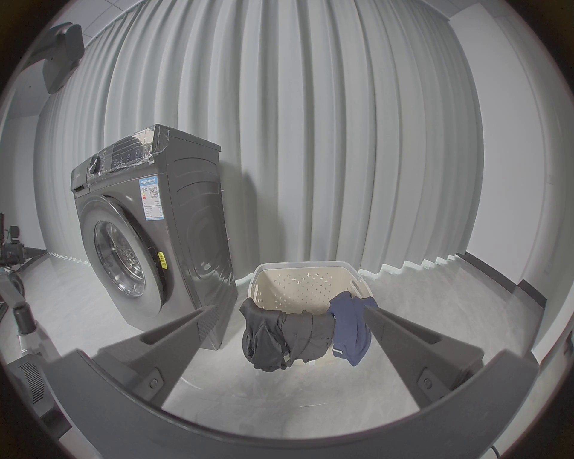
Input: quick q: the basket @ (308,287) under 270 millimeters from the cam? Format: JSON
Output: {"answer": false}
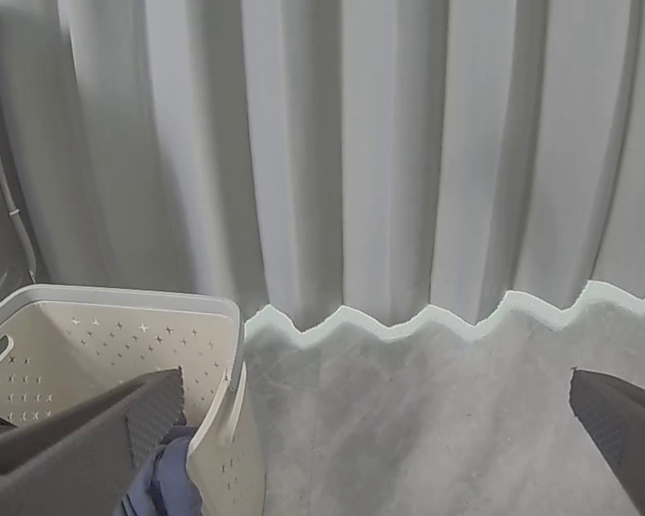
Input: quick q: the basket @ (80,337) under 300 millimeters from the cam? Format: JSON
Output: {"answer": false}
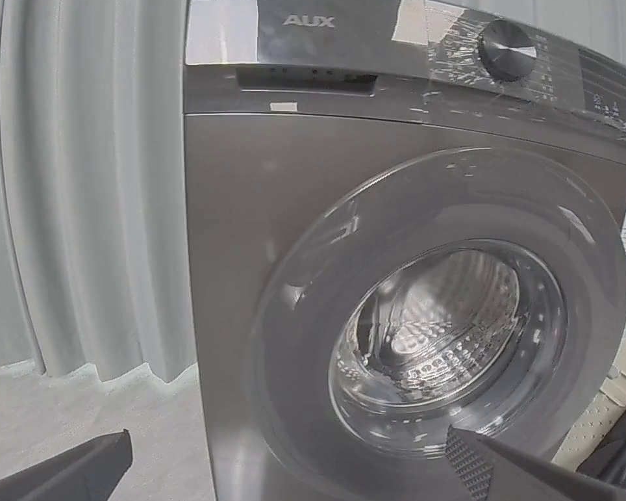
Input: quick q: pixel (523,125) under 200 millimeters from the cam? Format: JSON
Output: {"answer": false}
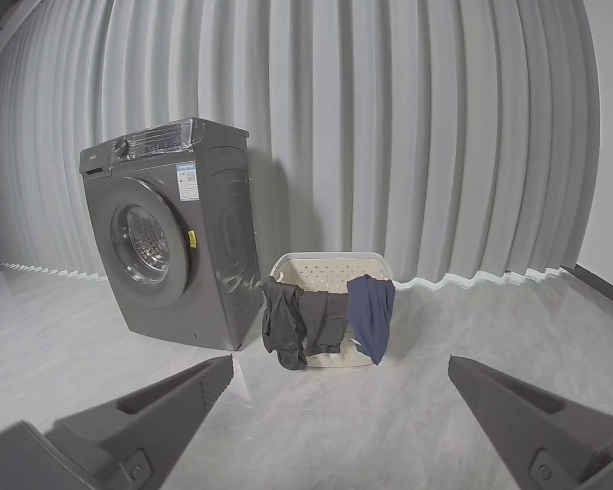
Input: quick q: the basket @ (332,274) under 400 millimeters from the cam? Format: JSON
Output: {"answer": false}
